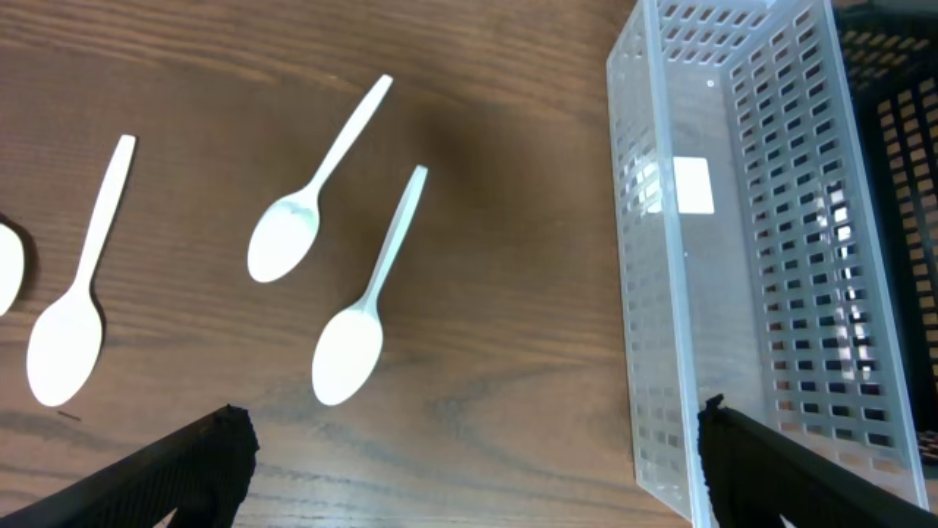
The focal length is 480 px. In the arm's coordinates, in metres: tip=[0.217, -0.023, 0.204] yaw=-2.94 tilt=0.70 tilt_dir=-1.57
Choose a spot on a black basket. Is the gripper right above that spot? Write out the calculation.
Black basket: pixel (887, 37)
Where the gripper would land: (415, 394)
Gap right in the picture: about 0.329 m
Gap up in the picture: about 0.252 m
Picture right, in the arm's axes = (cos(yaw), sin(yaw)) = (cos(-2.94), sin(-2.94)) = (-0.980, -0.200)
Picture up, in the arm's axes = (-sin(yaw), cos(yaw)) = (0.200, -0.980)
Move = gap right * picture right + gap up * picture up = 0.329 * (-0.980, -0.200) + 0.252 * (0.200, -0.980) = (-0.272, -0.313) m
Target = tip + move = (0.217, -0.023) + (-0.272, -0.313) = (-0.055, -0.336) m
Distance to move = sqrt((-0.272)^2 + (-0.313)^2) = 0.415 m
Lined up (within 0.02 m)? 0.415 >= 0.02, so no
